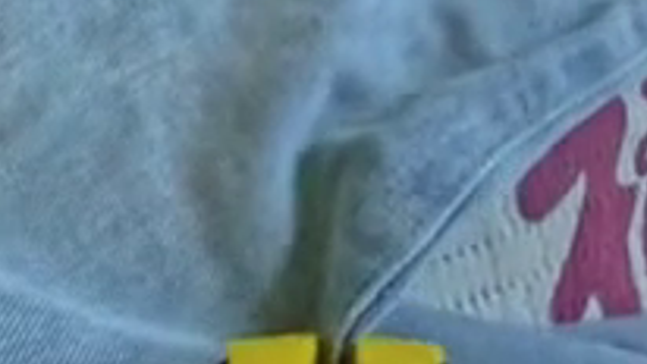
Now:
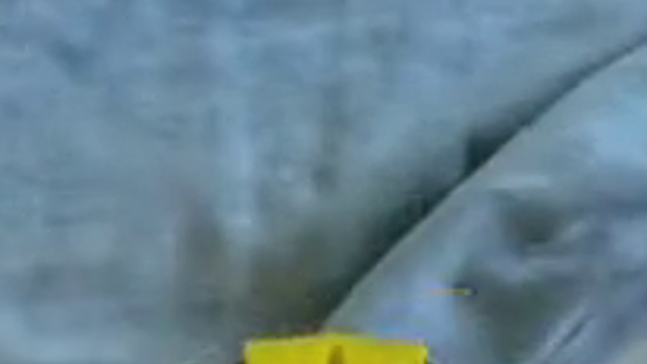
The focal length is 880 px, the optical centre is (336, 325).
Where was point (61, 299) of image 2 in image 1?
out of view
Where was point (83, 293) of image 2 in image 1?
out of view
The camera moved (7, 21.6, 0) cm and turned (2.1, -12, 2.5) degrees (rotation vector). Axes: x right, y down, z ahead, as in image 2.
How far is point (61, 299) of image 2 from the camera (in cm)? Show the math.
Same point in image 1: out of view, so can't triangulate
Depth ≈ 23.1 cm
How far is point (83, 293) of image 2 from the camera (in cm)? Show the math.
Same point in image 1: out of view, so can't triangulate
Depth ≈ 23.2 cm
